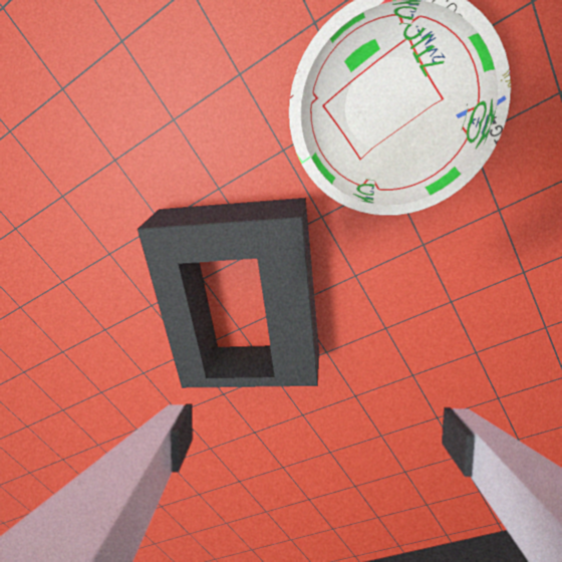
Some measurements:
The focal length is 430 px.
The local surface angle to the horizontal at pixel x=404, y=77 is 0°.
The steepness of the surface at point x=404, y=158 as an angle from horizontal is 41°.
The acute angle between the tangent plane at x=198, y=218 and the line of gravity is 0°.
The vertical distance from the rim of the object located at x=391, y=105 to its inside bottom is 1.0 inches.
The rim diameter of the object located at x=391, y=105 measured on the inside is 3.0 inches.
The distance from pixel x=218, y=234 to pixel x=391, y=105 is 3.9 inches.
